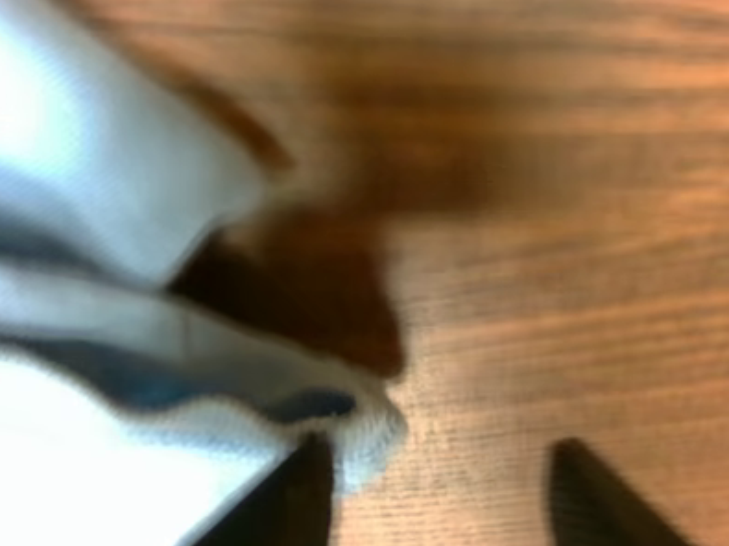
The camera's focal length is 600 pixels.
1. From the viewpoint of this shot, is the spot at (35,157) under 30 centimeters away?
Yes
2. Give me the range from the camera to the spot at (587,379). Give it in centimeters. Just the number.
12.6
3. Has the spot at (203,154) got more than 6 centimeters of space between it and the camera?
Yes
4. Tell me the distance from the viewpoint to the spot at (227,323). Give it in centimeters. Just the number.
12.5
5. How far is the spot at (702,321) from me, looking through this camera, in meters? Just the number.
0.119
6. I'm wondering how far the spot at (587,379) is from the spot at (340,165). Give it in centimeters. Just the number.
6.9
